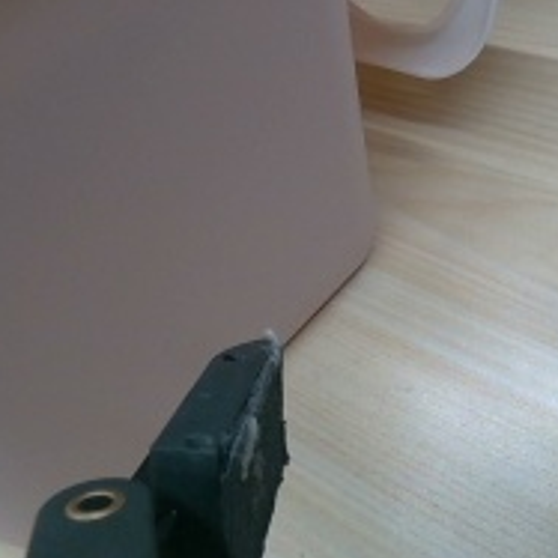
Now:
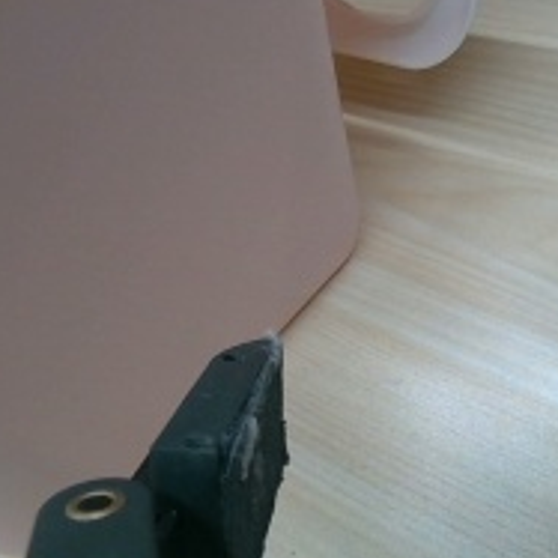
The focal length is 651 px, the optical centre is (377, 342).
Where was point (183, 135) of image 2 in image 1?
[208, 142]
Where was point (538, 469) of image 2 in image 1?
[545, 480]
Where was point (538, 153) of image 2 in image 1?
[552, 166]
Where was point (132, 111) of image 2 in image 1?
[160, 119]
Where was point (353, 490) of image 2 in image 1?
[362, 495]
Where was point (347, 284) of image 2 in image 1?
[360, 291]
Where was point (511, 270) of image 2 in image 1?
[523, 281]
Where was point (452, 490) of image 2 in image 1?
[459, 498]
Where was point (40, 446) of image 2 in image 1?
[58, 442]
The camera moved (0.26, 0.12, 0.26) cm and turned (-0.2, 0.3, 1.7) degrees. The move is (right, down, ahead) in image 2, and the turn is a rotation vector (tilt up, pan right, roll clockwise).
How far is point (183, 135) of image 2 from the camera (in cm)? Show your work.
Same point in image 1: (208, 142)
Lens distortion: small
Without the rotation = (208, 142) rotated by (0.2, -0.3, -1.7) degrees = (198, 144)
Disparity in x = 198 - 183 = 15 px
Pixels from centre = 198 - 377 = -179 px
Depth = (focal length * move right - pixels from centre * move ahead) / disparity = (651 * 0.26 - (-179) * 0.26) / 15 = (169.26 - (-46.54)) / 15 = 215.8 / 15 = 14.4 cm
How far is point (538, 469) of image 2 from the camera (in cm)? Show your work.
Same point in image 1: (545, 480)
Lens distortion: small
Without the rotation = (545, 480) rotated by (0.2, -0.3, -1.7) degrees = (545, 472)
Disparity in x = 545 - 538 = 7 px, too small to triangulate
Depth: about 16.4 cm
